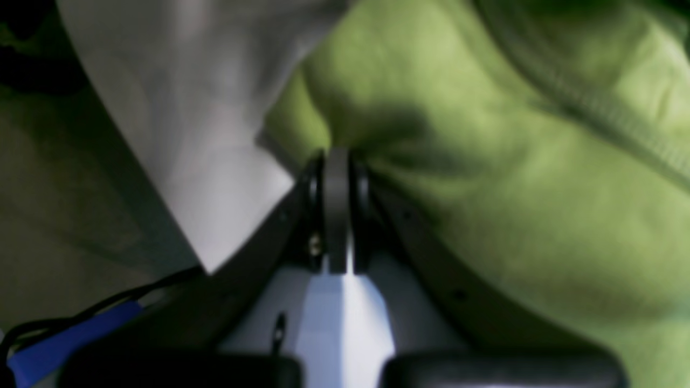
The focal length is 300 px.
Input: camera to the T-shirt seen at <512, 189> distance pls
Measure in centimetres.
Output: Somewhere near 12.4 centimetres.
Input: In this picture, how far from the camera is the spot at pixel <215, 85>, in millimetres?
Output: The spot at pixel <215, 85> sits about 143 millimetres away.
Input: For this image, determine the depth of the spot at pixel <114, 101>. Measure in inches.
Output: That's 5.8 inches.
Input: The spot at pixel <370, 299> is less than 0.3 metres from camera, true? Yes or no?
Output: yes
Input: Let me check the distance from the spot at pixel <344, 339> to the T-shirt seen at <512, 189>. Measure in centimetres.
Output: I get 10.2 centimetres.
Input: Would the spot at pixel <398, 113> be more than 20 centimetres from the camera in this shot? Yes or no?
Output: no
